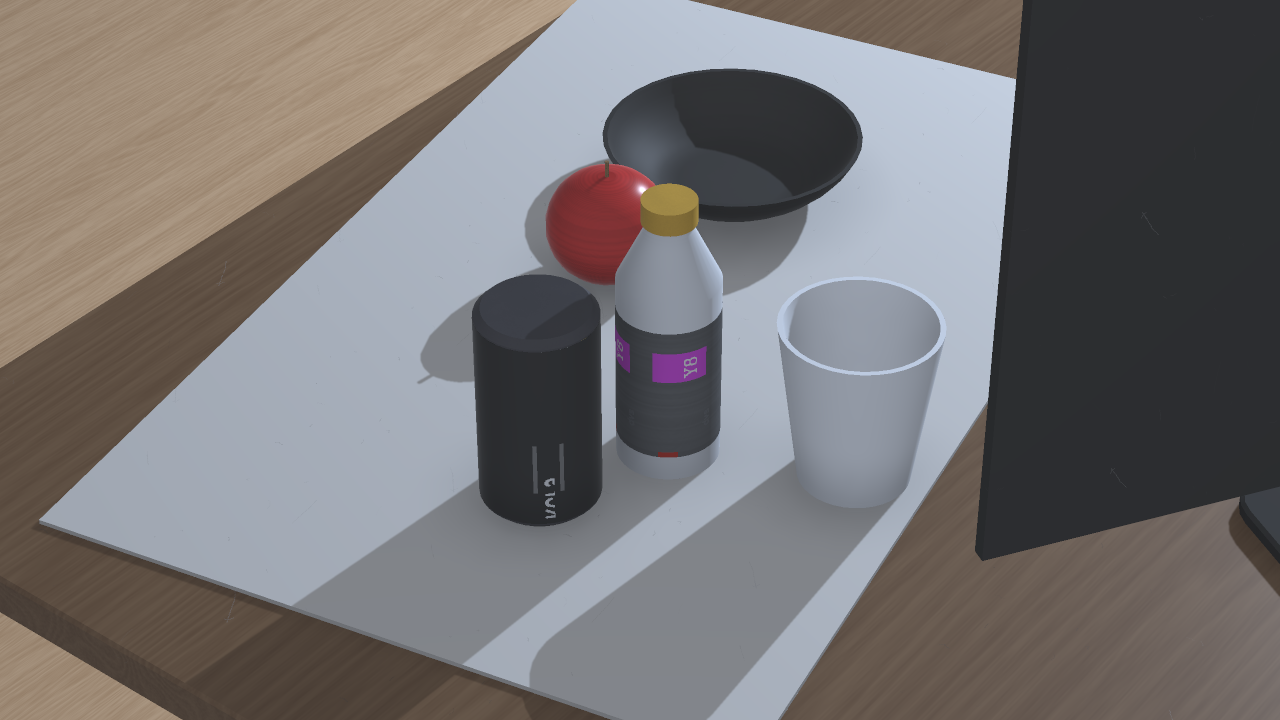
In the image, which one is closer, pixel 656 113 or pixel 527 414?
pixel 527 414

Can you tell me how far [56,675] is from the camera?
244.6 centimetres

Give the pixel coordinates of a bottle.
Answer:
(668, 341)

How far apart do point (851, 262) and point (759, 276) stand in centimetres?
5.7

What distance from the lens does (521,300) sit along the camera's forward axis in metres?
1.49

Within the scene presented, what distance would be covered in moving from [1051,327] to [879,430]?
20.6 cm

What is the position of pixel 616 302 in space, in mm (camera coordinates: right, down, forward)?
(-12, -30, 1525)

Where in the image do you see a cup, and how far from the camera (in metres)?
(854, 410), 1.497 metres

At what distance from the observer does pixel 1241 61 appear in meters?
1.27

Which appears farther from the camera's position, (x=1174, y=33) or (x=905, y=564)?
(x=905, y=564)

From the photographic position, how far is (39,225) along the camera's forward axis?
9.824ft

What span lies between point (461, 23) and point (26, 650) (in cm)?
111.2

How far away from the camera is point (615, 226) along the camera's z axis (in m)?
1.67

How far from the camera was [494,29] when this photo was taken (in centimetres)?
331.8

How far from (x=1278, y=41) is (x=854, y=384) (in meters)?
0.31

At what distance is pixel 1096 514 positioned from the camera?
140.0 centimetres

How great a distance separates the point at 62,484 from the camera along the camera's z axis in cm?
156.9

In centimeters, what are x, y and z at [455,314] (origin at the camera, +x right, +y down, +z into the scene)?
(-10.7, -2.6, 169.2)

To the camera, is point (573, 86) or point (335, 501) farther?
point (573, 86)
